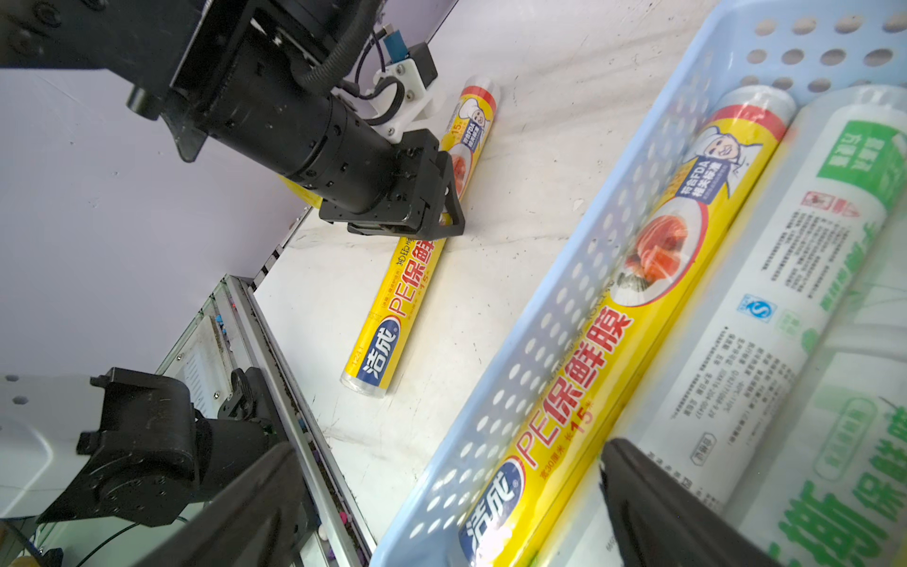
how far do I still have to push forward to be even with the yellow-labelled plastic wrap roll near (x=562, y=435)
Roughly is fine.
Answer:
Around 5 centimetres to go.
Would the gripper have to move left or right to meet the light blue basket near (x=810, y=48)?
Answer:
From what I can see, right.
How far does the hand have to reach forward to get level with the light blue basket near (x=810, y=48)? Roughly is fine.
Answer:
13 centimetres.
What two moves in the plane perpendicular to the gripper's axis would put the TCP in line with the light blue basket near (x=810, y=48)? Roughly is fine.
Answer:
Shift 18 centimetres to the right and 11 centimetres up.
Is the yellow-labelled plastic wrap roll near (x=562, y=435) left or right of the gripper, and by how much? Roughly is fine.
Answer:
6 centimetres to the right, approximately.
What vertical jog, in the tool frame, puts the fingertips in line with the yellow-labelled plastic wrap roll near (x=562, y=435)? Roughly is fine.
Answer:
The gripper should go 5 centimetres down.
